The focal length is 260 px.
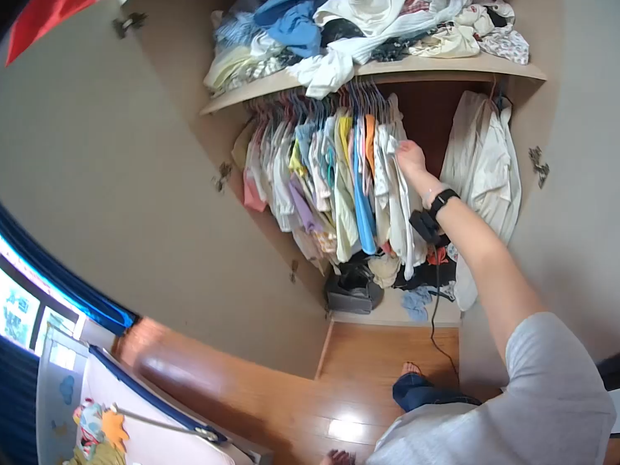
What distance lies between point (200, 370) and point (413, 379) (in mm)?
1568

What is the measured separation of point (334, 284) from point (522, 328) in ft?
4.00

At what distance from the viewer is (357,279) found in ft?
4.63

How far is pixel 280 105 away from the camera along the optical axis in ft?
2.28

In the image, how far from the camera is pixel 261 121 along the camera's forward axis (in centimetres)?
71.8

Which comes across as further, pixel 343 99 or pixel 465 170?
pixel 465 170

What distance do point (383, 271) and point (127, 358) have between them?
2504 mm

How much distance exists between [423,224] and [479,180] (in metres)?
0.33

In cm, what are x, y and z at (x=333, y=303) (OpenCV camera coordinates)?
(12.8, 39.8, 140.1)

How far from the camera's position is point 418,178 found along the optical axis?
0.45 metres

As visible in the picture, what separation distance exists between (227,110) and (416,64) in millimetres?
492

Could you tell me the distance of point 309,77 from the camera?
0.40 meters

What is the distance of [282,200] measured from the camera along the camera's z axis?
72.2cm

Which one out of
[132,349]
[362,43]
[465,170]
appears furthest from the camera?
[132,349]

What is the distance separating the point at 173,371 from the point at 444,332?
80.94 inches

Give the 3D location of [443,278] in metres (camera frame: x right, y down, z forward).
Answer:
(0.722, 0.246, 1.236)

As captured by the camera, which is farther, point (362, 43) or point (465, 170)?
point (465, 170)

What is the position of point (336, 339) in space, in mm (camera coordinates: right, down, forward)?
(154, 638, 1436)

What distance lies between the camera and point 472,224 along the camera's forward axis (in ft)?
1.05

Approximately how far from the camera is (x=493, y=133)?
0.49 metres

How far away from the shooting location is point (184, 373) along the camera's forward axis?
1.67 metres

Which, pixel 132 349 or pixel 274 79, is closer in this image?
pixel 274 79

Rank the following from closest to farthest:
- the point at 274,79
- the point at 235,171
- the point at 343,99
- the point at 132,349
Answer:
1. the point at 274,79
2. the point at 343,99
3. the point at 235,171
4. the point at 132,349
